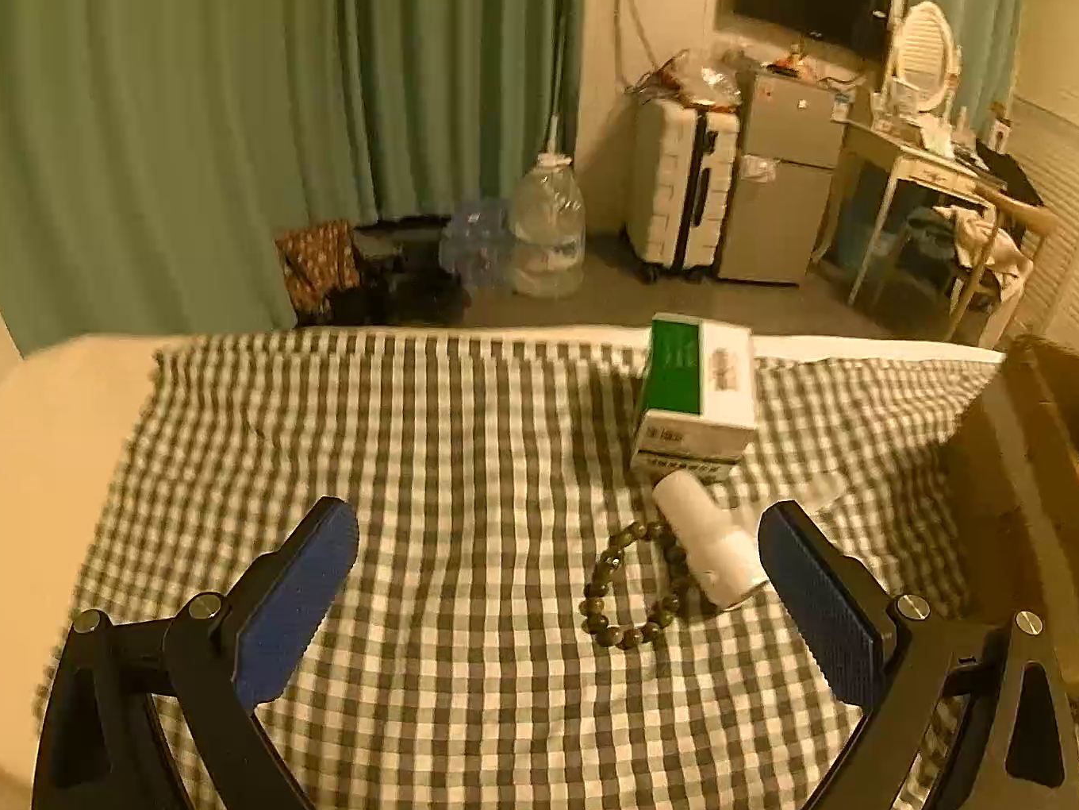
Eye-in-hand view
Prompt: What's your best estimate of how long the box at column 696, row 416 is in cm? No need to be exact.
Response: 11

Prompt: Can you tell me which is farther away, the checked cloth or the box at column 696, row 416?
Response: box

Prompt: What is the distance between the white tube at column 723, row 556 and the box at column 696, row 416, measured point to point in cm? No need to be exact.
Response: 9

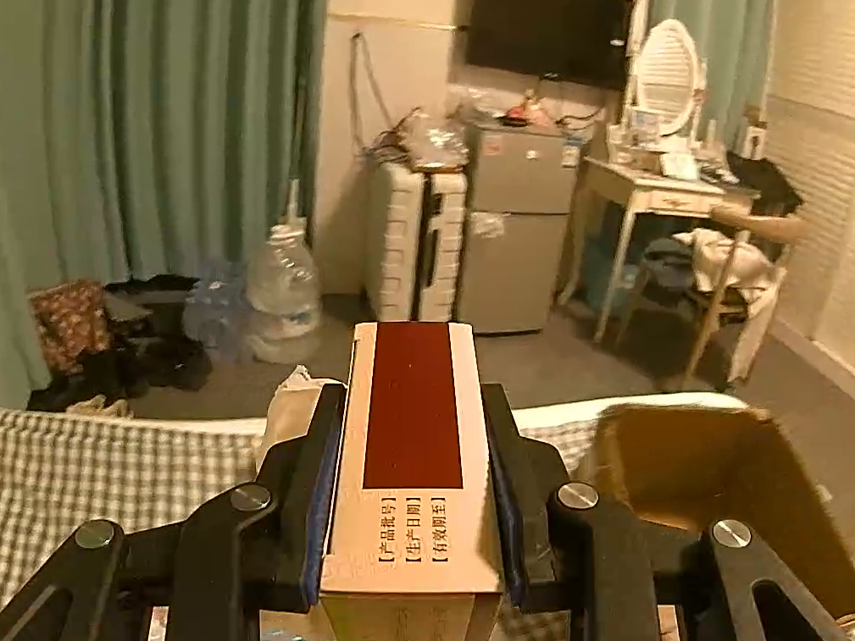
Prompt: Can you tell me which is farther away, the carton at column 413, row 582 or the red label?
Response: red label

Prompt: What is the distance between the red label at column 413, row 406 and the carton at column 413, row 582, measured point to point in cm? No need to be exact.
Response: 4

